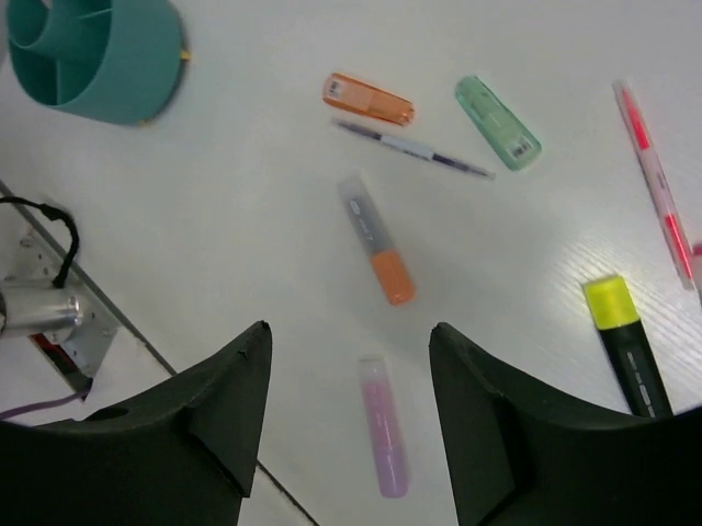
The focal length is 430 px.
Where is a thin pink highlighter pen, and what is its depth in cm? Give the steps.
Position in the image: (388, 449)
Edge pixels: (371, 357), (396, 496)
Span in pixels = sqrt((396 - 371)^2 + (496 - 357)^2) = 141 px
True span ≈ 11.9 cm
Depth = focal length * true span / span in pixels = 430 * 11.9 / 141 = 36.3 cm
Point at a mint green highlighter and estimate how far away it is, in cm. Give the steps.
Position in the image: (508, 136)
Edge pixels: (458, 82), (531, 163)
Span in pixels = sqrt((531 - 458)^2 + (163 - 82)^2) = 109 px
True span ≈ 8.8 cm
Depth = focal length * true span / span in pixels = 430 * 8.8 / 109 = 34.7 cm
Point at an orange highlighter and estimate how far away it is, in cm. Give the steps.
Position in the image: (391, 271)
Edge pixels: (347, 179), (405, 302)
Span in pixels = sqrt((405 - 347)^2 + (302 - 179)^2) = 136 px
True span ≈ 12.1 cm
Depth = focal length * true span / span in pixels = 430 * 12.1 / 136 = 38.3 cm
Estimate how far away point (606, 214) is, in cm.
31.0
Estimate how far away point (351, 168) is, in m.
0.39
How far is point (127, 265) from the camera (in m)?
0.50
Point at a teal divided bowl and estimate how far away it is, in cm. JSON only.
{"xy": [93, 59], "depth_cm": 40.4}
